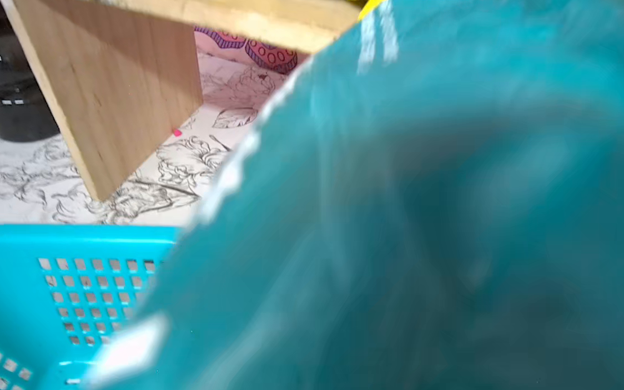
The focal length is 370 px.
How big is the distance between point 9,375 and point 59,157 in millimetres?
255

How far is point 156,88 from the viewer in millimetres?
414

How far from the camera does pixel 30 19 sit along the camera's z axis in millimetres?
275

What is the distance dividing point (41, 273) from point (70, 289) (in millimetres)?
19

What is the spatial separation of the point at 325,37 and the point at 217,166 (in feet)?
0.895

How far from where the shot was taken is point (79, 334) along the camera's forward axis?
273 millimetres

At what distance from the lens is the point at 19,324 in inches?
10.02

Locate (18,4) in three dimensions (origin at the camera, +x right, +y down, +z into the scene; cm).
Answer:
(-20.3, -12.3, 26.4)

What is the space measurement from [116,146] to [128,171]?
35 millimetres

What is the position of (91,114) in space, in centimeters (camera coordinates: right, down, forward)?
(-20.2, -6.9, 35.0)

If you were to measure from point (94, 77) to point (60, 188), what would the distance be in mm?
134

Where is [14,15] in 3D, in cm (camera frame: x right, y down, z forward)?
(-21.0, -11.8, 27.0)

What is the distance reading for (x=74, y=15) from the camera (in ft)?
0.987

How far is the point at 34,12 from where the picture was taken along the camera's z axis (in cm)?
27.5

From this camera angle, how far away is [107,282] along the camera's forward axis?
0.822 feet

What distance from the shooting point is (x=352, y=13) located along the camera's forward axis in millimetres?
218

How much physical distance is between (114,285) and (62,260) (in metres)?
0.033

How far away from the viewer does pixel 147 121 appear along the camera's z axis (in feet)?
1.375
